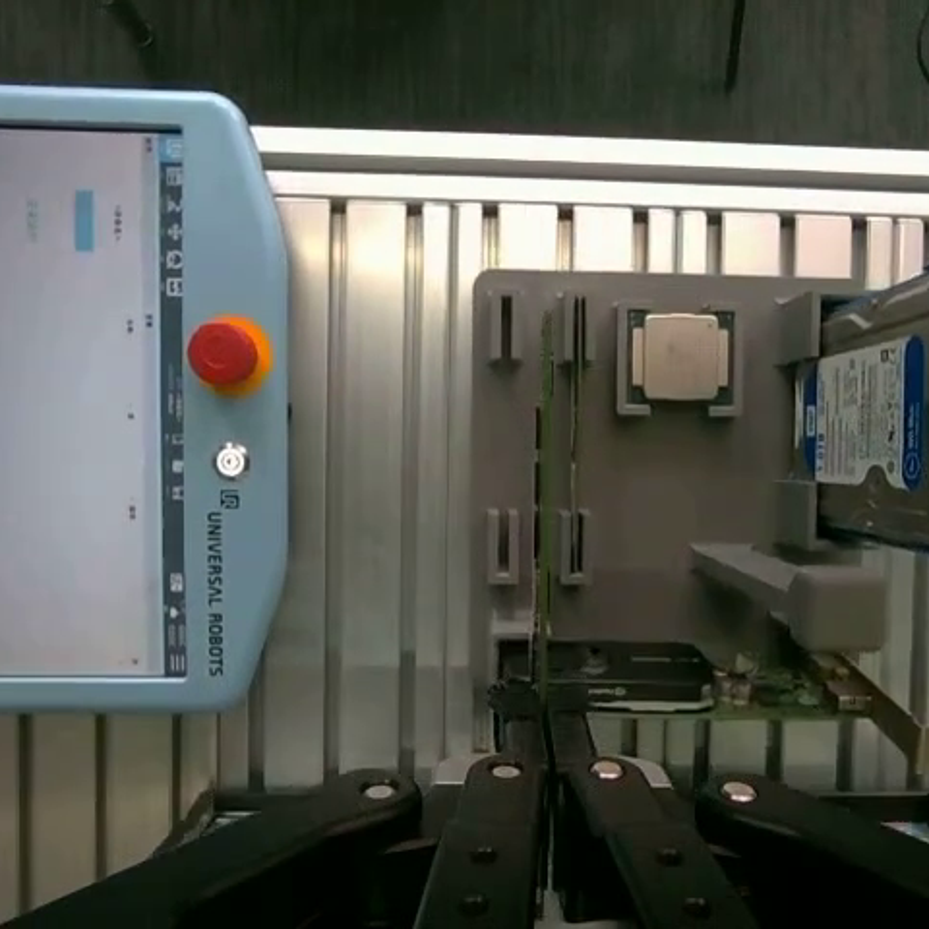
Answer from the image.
With x increasing rightward, is the step dx from the image centre to the hard drive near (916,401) positive?
=> yes
Suppose the square silver processor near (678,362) gets towed away from the hard drive. Which side of the square silver processor is at the front, left or right?
=> left
To centre the square silver processor, which direction would be productive to pan, right or left?
=> right
